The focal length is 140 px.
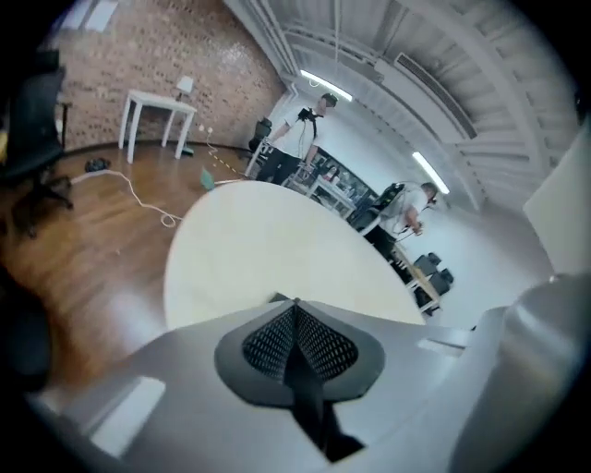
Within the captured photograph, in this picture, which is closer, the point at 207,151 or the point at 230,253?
the point at 230,253

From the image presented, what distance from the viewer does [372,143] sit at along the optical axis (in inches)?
129.17

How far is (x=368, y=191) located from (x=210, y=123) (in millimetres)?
4502

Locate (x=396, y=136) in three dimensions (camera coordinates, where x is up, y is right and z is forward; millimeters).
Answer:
(2547, 2632, 2748)

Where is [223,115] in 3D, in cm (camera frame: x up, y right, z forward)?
(249.2, -154.9, 223.6)

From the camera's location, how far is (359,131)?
322.1cm

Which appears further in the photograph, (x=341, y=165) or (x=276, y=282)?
(x=341, y=165)

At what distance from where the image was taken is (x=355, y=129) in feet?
10.585

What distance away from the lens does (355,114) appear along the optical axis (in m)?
2.745

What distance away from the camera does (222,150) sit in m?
2.707

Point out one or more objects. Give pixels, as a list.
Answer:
- thin black strip (312,406)

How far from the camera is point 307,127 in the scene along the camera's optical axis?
133.5cm

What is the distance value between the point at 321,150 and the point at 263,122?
1824mm

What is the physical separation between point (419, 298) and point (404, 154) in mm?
3446

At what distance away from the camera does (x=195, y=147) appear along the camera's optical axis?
212.0cm

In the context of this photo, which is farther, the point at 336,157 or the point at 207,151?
the point at 336,157

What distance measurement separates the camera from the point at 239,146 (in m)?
3.522

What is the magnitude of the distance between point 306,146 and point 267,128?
2.247 meters
